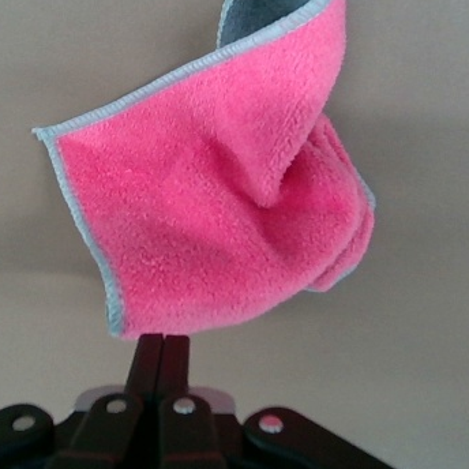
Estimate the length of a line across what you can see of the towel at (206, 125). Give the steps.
Real span ≈ 13.3 cm
Opposite edges: (59, 182), (335, 76)
Apparent span = √((335 − 59)² + (182 − 76)²) = 296 px
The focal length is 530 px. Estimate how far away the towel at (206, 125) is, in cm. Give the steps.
Distance from the camera = focal length × real span / apparent span = 530 × 13.3 / 296 = 23.8 cm
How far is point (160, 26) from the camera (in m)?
0.246
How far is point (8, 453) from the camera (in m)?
0.101
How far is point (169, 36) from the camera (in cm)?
24.7
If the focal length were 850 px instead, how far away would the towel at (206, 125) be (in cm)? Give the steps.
Distance from the camera = focal length × real span / apparent span = 850 × 13.3 / 296 = 38.2 cm
